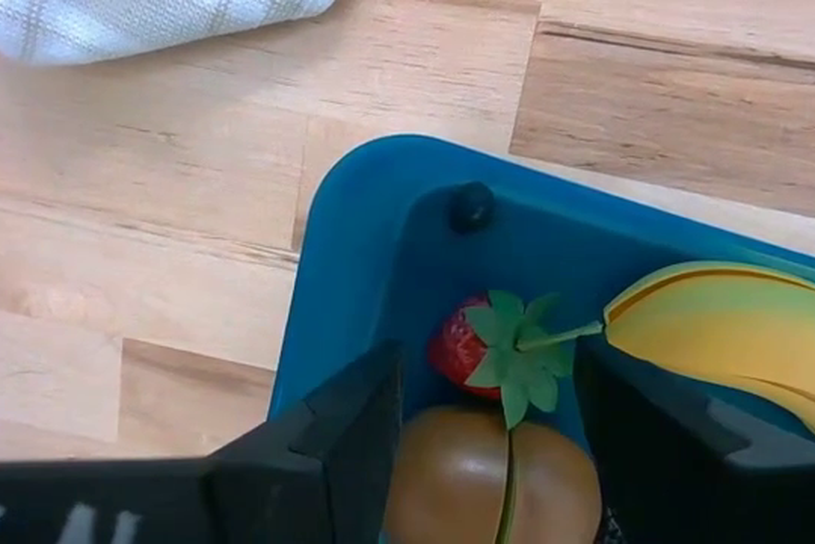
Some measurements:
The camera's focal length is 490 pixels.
my fingertips and the yellow banana located at (741, 346), less than 3 centimetres apart? Nope.
How far forward is the red berry located at (467, 346), measured from the fingertips along where the gripper points? About 2.5 centimetres.
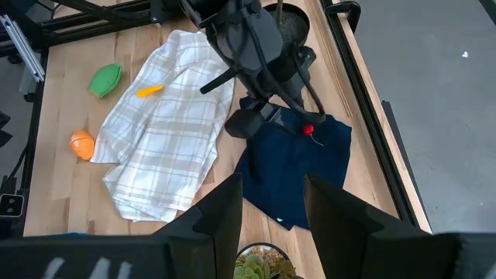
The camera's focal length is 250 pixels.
my fingertips and the red berry located at (308, 130), less than 90 centimetres apart? Yep.
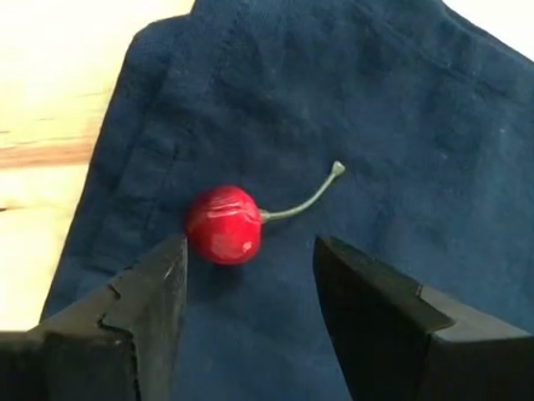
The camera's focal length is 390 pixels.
my fingertips and the red cherry located at (222, 222), less than 3 centimetres apart? Yep.
